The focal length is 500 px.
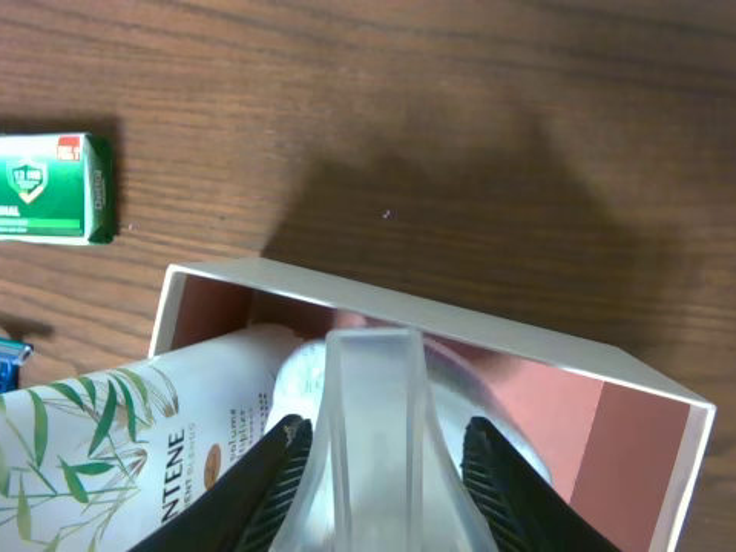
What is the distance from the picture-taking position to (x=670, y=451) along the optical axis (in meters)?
0.17

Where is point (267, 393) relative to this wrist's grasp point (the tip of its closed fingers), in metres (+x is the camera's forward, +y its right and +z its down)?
(0.084, -0.038, 0.007)

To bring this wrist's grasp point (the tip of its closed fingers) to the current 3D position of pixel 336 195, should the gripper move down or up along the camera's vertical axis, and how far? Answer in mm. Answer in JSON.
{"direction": "up", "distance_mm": 76}

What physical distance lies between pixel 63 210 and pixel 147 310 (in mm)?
66

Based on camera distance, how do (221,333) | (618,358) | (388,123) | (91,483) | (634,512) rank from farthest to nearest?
(388,123)
(221,333)
(618,358)
(634,512)
(91,483)

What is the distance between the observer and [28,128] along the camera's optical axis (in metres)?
0.28

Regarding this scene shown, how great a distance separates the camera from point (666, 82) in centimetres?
23.5

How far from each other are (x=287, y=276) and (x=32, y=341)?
17.9 centimetres

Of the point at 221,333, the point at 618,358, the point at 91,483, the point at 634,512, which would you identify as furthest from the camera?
the point at 221,333

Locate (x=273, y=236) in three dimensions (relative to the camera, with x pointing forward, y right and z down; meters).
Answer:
(0.266, -0.050, -0.021)

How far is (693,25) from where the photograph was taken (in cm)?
23.1

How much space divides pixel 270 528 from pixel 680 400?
16.1cm

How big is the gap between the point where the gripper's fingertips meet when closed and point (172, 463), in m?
0.06

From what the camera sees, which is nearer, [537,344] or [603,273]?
[537,344]

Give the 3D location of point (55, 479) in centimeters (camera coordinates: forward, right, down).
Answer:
(9.4, -5.8, 3.8)

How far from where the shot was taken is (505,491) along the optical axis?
65mm

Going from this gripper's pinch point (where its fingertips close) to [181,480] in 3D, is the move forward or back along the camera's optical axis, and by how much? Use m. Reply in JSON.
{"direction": "forward", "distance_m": 0.035}

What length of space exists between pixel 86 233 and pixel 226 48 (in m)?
0.12

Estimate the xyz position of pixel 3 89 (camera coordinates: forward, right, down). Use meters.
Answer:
(0.282, -0.204, -0.105)

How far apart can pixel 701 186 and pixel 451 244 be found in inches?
4.88

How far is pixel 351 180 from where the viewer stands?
0.848ft

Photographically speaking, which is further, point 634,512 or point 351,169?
point 351,169

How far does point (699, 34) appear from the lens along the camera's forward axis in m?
0.23

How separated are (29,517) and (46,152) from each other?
21.6cm

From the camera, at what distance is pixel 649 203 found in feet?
0.79

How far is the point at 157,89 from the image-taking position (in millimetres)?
270
